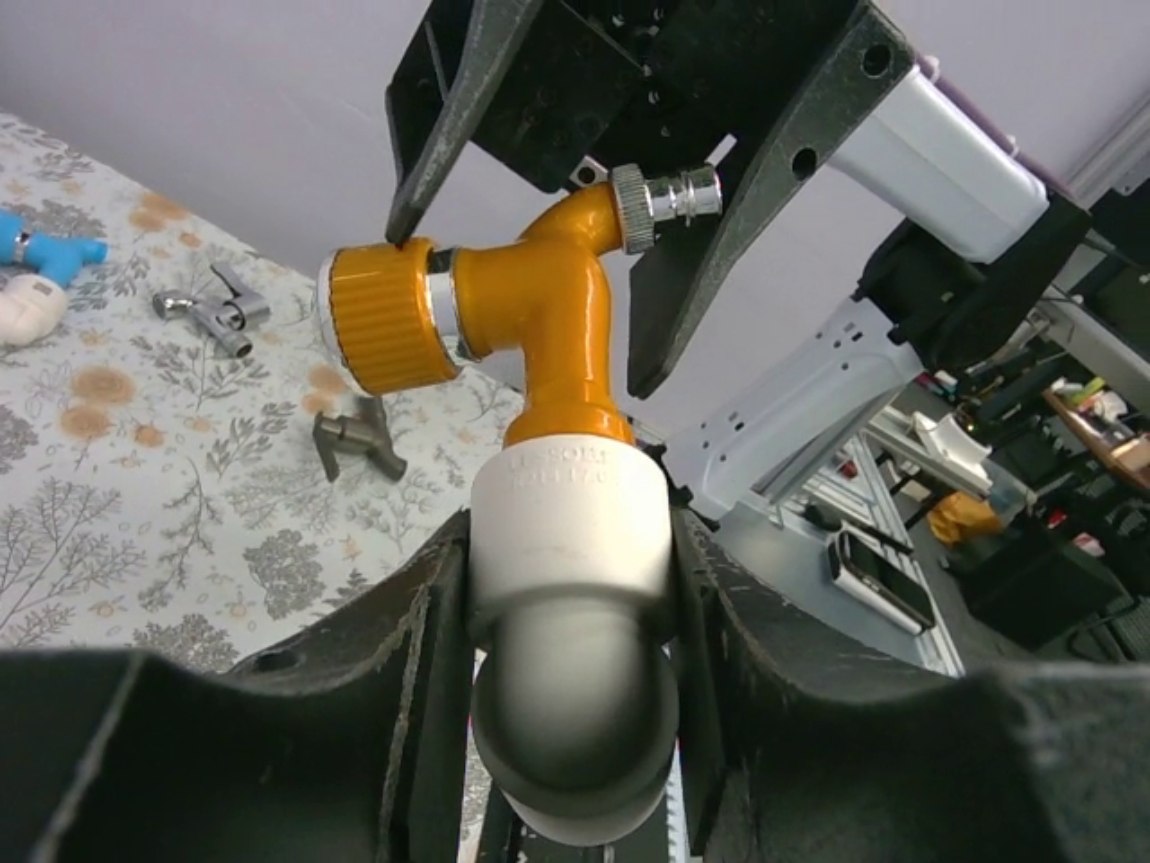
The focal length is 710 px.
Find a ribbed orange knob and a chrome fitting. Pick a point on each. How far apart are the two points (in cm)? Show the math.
Ribbed orange knob: at (381, 319), depth: about 16.3 cm
Chrome fitting: at (214, 311), depth: about 60.8 cm
Offset across the image: about 28.6 cm
Depth offset = 60.8 - 16.3 = 44.5 cm
Distance = sqrt(offset across the image^2 + depth offset^2) = sqrt(28.6^2 + 44.5^2) = 52.9 cm
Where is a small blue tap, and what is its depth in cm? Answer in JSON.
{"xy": [35, 245], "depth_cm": 53.8}
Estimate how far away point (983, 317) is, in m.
0.455
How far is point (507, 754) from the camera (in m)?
0.108
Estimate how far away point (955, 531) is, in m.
3.323
